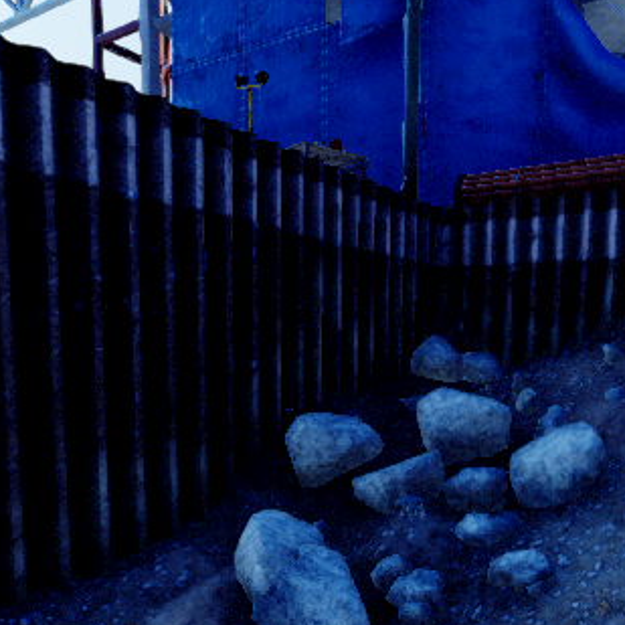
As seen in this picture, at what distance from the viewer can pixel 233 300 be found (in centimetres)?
968

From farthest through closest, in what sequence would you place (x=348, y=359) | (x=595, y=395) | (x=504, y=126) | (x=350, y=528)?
1. (x=504, y=126)
2. (x=348, y=359)
3. (x=595, y=395)
4. (x=350, y=528)

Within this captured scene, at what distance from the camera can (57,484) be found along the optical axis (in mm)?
7355

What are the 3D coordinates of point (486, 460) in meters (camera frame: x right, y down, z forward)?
(2.73, 2.32, 9.60)

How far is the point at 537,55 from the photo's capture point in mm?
19428

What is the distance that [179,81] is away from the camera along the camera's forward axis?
29427 millimetres

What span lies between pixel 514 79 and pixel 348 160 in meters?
8.27

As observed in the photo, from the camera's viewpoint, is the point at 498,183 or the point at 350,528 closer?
the point at 350,528

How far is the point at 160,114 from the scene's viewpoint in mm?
8749

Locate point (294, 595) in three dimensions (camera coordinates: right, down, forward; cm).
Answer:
(-17, 280, 606)

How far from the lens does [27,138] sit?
7548mm

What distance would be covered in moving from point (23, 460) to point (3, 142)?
320 centimetres

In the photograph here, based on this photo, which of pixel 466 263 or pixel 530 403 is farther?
pixel 466 263

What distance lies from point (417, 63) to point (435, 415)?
851 cm

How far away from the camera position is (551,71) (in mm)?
19145

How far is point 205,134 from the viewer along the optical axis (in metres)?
9.45

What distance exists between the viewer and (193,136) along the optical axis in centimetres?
912

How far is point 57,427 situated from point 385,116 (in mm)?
17905

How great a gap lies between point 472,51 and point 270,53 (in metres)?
8.42

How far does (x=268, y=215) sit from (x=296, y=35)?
17265 mm

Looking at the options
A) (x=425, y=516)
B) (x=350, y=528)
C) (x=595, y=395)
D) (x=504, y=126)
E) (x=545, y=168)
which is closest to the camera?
(x=425, y=516)

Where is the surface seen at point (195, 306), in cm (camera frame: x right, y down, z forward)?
(-149, 0, 900)

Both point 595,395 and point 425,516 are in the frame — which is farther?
point 595,395
